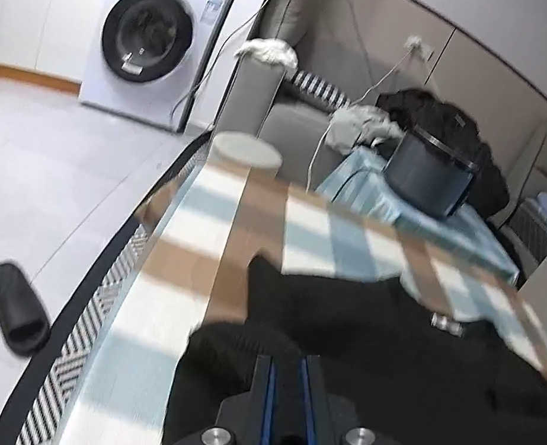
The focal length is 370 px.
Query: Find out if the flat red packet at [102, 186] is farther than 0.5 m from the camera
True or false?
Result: I can't tell, because I don't see any flat red packet.
Query: Give the pixel coordinates of the table.
Result: [157, 309]
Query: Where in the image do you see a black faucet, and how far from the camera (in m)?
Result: I don't see any black faucet in this image.
